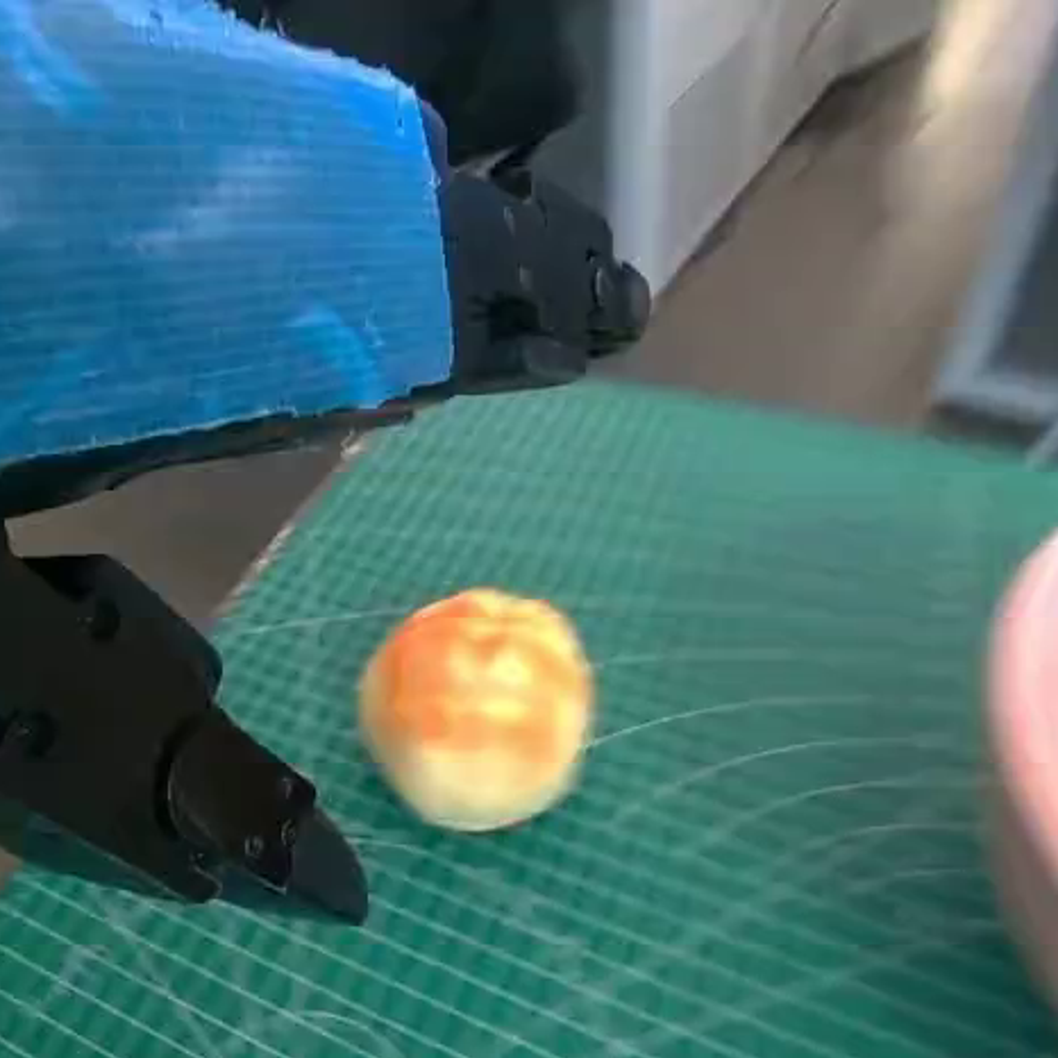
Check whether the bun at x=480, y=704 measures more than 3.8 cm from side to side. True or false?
True

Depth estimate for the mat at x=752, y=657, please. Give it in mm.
321 mm

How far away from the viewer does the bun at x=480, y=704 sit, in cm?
26.3 cm

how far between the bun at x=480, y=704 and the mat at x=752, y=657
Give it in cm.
11.6 cm

